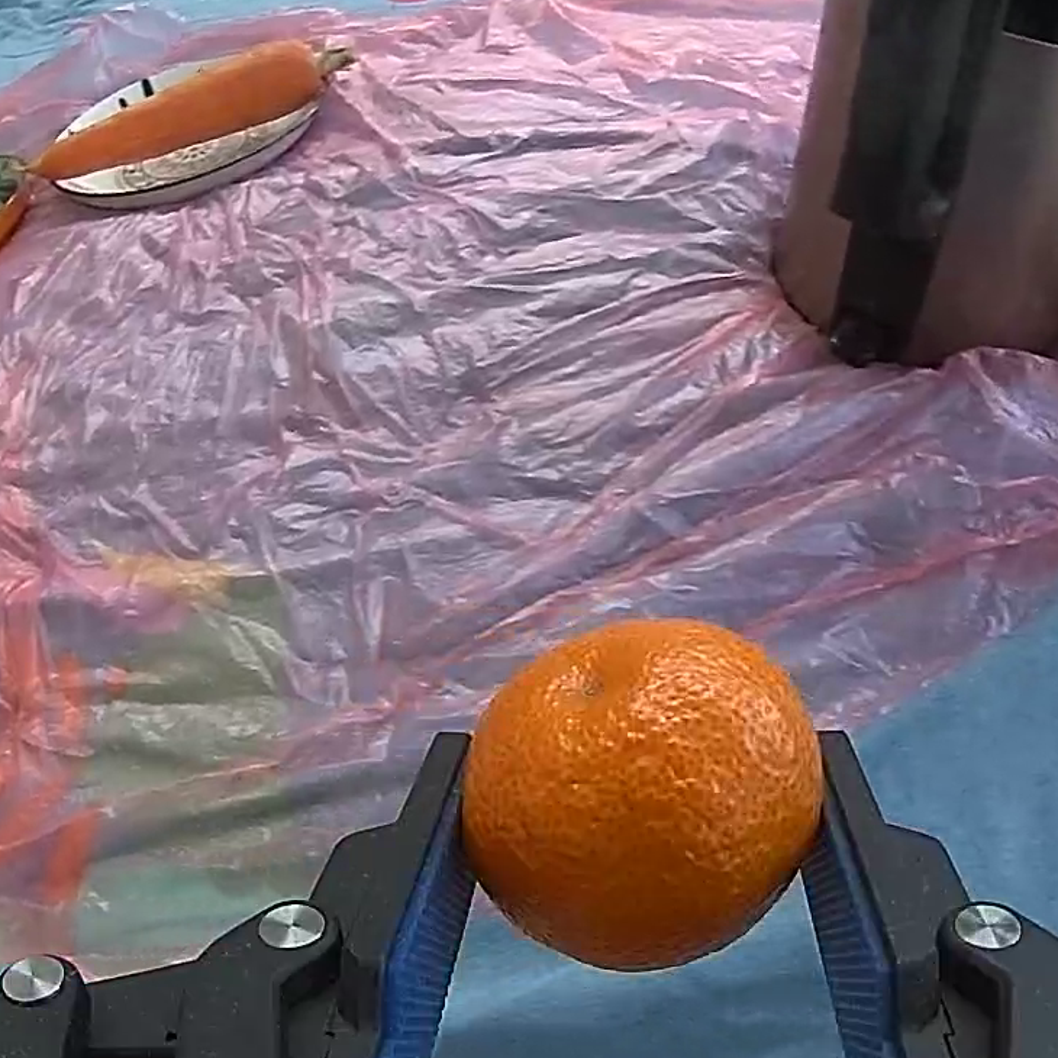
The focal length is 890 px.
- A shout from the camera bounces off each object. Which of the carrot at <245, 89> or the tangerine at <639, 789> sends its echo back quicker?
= the tangerine
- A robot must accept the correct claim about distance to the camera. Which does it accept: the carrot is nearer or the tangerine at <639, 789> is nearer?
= the tangerine is nearer
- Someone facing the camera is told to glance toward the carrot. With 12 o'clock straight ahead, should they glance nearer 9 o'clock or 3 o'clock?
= 3 o'clock
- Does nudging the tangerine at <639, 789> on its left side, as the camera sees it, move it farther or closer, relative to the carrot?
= farther
